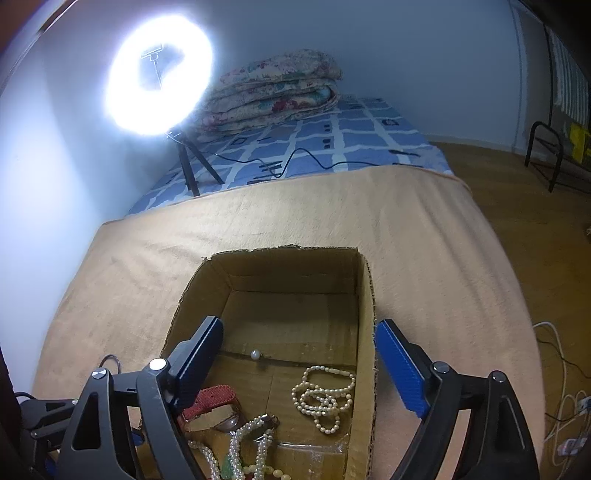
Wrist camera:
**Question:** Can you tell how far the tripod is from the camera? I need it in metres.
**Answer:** About 0.459 m

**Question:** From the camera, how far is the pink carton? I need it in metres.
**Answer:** Not in this picture

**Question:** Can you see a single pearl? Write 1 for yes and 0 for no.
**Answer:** 1

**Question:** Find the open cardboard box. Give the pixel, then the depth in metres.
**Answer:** (366, 295), 0.180 m

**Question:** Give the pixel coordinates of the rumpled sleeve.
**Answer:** No rumpled sleeve visible

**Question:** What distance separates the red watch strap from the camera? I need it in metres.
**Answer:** About 0.139 m

